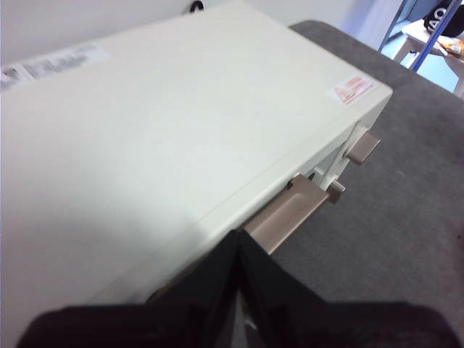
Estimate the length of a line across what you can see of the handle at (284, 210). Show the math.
True size ≈ 2.4 cm
Edge pixels: (274, 199), (299, 225)
Size in the image = √((299 - 274)² + (225 - 199)²) = 36 px
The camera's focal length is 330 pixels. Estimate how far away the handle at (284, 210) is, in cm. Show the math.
Depth = focal length · true size / size in the image = 330 · 2.4 / 36 = 22.0 cm
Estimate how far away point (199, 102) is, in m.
0.253
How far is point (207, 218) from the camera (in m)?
0.187
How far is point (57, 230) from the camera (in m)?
0.170
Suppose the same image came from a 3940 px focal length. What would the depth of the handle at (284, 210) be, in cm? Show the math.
Depth = focal length · true size / size in the image = 3940 · 2.4 / 36 = 262.7 cm
